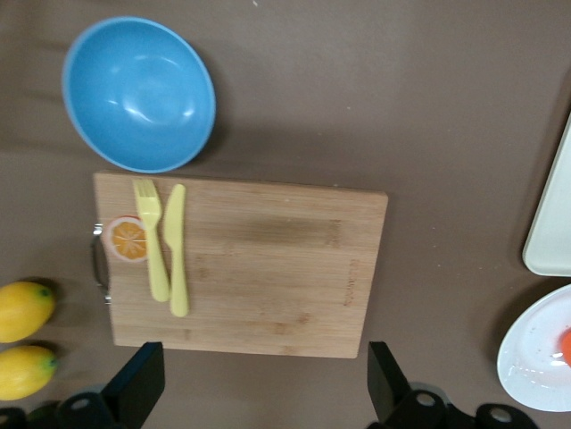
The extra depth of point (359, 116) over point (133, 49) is 5.2 cm.
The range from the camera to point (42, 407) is 50.6 cm.
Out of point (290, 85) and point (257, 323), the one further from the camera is point (257, 323).
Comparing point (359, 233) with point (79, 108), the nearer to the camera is point (79, 108).
